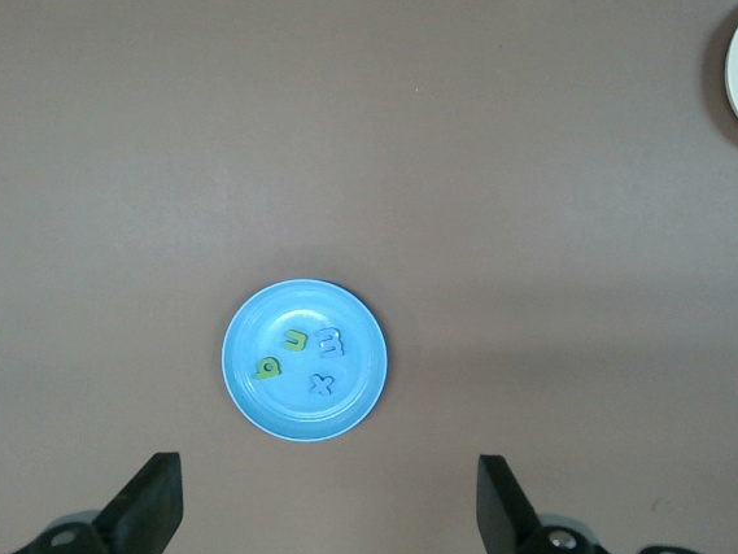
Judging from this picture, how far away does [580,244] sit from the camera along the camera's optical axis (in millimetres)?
617

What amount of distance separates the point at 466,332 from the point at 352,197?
21.7cm

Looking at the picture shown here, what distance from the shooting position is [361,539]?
25.18 inches

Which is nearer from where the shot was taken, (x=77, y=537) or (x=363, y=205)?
(x=77, y=537)

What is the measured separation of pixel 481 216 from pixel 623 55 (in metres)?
0.251

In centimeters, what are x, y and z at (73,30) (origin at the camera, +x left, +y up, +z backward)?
(35.7, 29.7, -60.6)

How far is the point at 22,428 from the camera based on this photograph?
634 millimetres

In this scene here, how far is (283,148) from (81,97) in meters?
0.255

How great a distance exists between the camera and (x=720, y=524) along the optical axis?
0.636m

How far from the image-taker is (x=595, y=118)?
0.610 meters

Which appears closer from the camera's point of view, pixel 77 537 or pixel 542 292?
pixel 77 537

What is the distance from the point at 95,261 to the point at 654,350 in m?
0.706

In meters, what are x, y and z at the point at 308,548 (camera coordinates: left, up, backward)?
(0.080, -0.354, -0.641)

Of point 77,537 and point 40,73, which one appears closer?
point 77,537

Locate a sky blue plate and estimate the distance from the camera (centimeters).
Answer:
(292, 413), 62.3 centimeters

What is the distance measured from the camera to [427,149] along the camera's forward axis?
0.612m

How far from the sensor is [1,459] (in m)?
0.636

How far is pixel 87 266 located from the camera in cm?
62.1
